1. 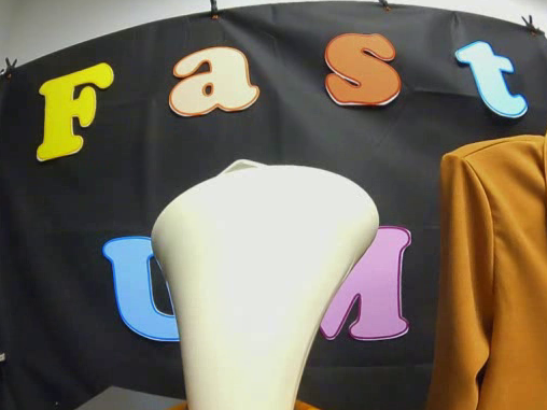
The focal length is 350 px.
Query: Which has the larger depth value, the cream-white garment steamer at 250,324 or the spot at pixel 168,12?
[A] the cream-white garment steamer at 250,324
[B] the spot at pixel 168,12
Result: B
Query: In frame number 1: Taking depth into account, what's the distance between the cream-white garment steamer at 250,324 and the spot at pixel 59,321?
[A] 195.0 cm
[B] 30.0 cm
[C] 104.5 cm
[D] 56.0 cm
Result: C
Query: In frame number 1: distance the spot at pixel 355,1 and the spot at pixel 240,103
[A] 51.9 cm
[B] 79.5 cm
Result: A
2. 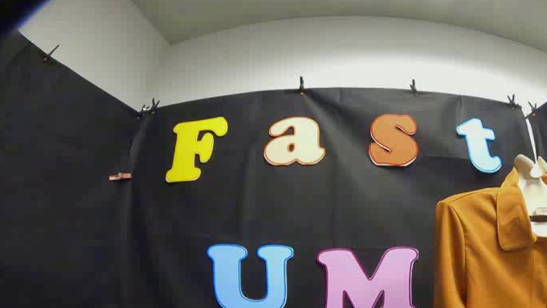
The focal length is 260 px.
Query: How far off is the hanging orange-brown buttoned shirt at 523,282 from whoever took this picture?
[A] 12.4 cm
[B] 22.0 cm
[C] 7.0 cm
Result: B
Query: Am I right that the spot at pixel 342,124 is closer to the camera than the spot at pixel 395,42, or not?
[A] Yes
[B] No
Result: A
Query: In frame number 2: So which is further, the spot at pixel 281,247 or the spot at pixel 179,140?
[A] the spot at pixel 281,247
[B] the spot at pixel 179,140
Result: B
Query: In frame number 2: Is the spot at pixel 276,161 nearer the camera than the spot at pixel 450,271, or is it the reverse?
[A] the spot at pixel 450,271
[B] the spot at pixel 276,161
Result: A
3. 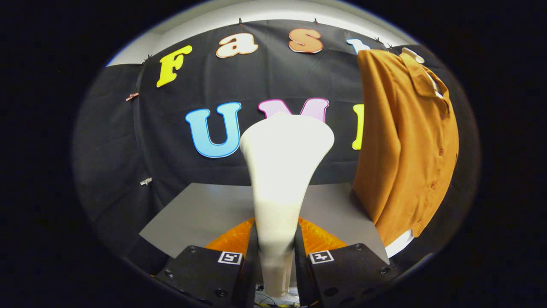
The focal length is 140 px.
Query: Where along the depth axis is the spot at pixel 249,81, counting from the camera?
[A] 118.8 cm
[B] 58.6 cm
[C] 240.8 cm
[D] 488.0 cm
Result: B
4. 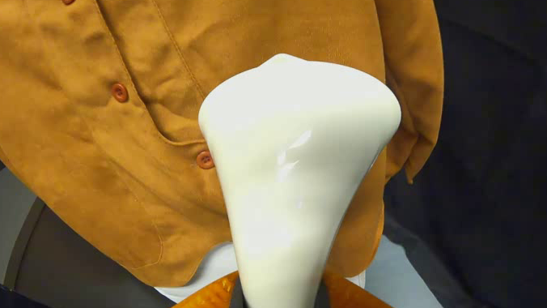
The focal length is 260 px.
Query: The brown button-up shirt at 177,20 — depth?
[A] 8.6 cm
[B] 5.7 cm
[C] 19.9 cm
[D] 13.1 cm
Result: D
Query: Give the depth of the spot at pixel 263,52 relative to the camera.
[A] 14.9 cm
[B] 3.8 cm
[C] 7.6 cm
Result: A
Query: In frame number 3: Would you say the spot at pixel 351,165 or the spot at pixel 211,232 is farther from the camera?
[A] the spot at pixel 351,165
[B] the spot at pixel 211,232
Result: A
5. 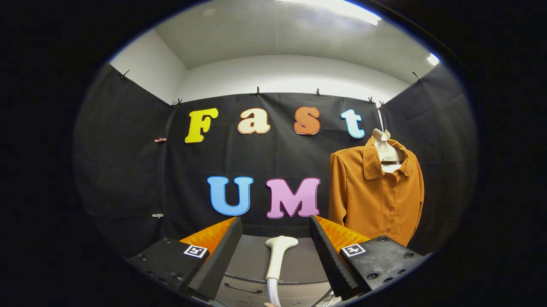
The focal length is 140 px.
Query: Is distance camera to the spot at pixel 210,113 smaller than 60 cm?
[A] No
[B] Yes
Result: A
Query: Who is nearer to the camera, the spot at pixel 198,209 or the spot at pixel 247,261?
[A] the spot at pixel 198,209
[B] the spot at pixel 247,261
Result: B
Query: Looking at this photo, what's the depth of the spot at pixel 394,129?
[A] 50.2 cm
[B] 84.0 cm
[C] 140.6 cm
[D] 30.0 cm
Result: B
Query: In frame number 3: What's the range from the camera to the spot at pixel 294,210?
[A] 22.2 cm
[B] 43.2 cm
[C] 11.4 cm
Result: C
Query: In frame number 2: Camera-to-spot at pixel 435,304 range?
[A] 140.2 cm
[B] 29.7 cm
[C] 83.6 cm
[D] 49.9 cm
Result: B
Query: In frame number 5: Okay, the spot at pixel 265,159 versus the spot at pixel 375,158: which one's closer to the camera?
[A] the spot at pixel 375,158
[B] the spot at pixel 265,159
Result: A
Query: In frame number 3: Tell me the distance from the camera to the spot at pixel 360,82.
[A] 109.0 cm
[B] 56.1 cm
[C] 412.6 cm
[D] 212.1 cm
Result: B
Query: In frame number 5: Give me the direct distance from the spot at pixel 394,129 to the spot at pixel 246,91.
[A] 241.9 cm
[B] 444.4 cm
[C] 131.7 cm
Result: C
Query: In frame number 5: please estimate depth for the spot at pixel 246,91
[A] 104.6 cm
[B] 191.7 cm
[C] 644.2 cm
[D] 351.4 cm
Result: A
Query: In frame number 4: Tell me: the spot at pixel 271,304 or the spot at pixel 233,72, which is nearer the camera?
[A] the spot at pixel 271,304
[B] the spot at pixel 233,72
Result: A
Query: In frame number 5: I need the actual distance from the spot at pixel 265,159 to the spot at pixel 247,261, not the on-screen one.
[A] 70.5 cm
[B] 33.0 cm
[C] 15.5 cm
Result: A
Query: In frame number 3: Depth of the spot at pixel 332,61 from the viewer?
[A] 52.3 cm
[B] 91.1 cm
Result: A
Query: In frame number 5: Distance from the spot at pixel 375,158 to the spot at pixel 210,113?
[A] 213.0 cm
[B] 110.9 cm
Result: B
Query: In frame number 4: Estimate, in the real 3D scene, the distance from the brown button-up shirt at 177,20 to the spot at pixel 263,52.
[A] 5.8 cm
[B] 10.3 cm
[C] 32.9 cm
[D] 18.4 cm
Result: A
